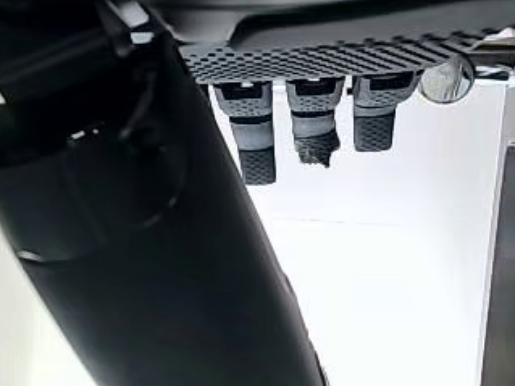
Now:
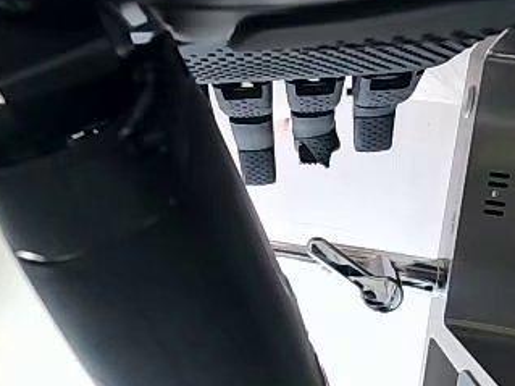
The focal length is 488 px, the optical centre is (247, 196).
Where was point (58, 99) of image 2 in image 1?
on the gripper
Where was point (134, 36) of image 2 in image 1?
on the gripper
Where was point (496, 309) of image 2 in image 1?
out of view
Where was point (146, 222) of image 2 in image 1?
on the gripper
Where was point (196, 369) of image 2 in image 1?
on the gripper
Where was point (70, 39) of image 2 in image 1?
on the gripper
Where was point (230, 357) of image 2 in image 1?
on the gripper
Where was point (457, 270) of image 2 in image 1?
out of view
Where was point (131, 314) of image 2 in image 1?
on the gripper
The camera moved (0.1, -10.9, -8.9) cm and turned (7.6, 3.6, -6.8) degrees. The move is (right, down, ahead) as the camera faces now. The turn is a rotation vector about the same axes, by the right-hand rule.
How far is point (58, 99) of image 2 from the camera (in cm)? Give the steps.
Same point in image 1: it moves with the camera, so can't triangulate
Estimated depth ≈ 5.8 cm
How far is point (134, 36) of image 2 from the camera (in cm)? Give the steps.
Same point in image 1: it moves with the camera, so can't triangulate
Estimated depth ≈ 5.9 cm
